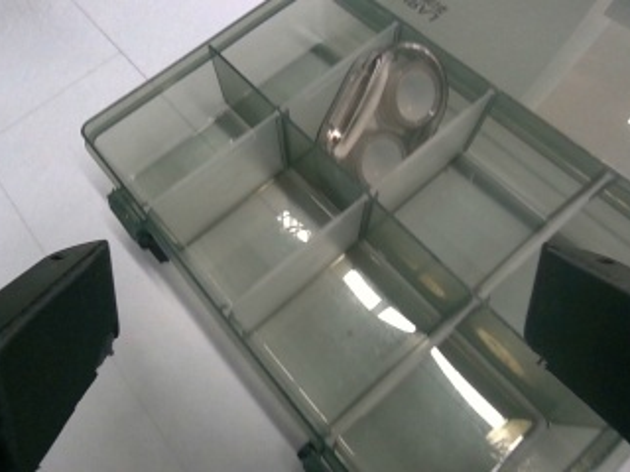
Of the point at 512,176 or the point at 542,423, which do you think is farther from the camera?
the point at 512,176

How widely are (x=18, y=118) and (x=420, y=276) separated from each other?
0.718 feet

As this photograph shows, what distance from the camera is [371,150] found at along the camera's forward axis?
0.17 m

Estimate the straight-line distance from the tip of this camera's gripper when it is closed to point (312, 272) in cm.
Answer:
5.6

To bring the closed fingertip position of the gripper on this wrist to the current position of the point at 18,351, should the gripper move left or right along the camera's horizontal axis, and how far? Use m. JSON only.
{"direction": "left", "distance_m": 0.042}

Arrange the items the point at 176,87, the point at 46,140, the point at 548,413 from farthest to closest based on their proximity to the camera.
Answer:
1. the point at 46,140
2. the point at 176,87
3. the point at 548,413

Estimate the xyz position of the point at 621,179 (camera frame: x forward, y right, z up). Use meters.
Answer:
(0.148, 0.100, 0.018)

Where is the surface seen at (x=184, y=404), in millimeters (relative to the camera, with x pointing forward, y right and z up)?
(163, -51, -66)

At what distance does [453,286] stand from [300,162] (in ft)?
0.27

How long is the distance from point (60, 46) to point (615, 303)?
28.0 centimetres

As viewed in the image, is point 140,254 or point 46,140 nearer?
point 140,254

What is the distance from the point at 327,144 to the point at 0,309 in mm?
125

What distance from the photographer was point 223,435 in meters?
0.16

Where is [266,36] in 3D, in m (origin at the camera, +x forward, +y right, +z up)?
(0.203, -0.023, 0.096)

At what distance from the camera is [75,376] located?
7.3 centimetres

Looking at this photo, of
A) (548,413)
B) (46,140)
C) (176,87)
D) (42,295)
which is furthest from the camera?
(46,140)

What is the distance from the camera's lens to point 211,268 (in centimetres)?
18.1

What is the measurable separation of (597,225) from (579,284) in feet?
0.40

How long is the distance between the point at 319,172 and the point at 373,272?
47 millimetres

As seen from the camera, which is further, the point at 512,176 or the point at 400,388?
the point at 512,176

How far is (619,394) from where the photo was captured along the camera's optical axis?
77mm

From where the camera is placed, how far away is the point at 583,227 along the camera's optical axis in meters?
0.18

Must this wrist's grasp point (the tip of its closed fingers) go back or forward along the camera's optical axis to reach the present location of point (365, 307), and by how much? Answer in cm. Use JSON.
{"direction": "forward", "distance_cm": 6.2}

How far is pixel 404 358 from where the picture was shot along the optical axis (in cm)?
16.7

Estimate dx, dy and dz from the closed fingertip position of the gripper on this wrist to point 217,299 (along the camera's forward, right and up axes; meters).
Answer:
(0.023, -0.031, -0.014)

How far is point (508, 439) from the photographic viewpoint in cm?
15.7

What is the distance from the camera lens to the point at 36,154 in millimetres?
207
